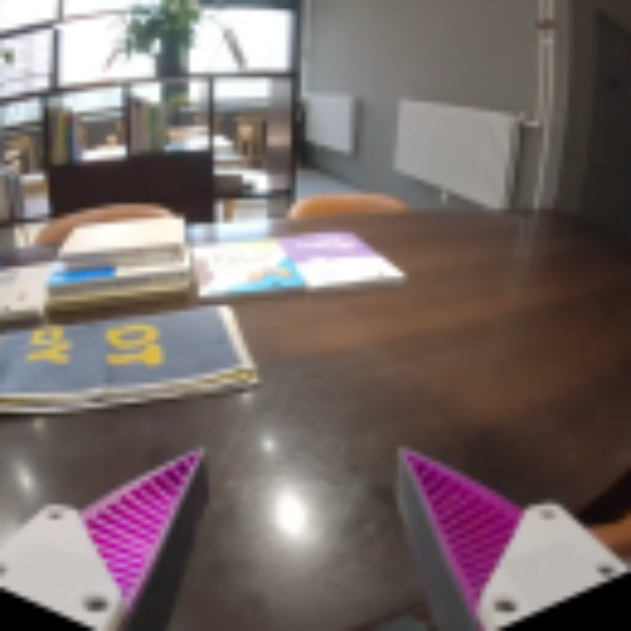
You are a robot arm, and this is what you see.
Input: Going by depth from the camera, is the spot at pixel x=516, y=419 the nearer one relative to the spot at pixel x=118, y=230?
Output: yes
Input: Going by depth from the camera, is the spot at pixel x=143, y=26 the nearer one relative to the spot at pixel x=434, y=444?
Output: no
Input: Going by depth from the camera, is the spot at pixel x=99, y=366 the nearer one relative to the spot at pixel x=366, y=313?
Output: yes
Input: What's the camera's distance to the spot at pixel x=410, y=138? Measure in centimetres. Just the number.
Output: 344.9
